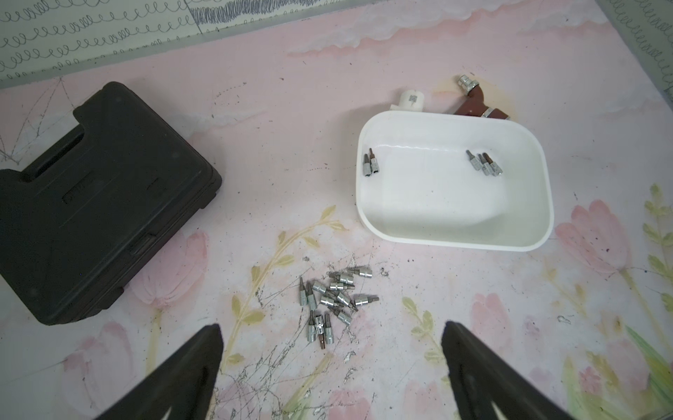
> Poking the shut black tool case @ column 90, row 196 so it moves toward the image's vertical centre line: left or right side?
left
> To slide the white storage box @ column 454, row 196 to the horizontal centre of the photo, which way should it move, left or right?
left
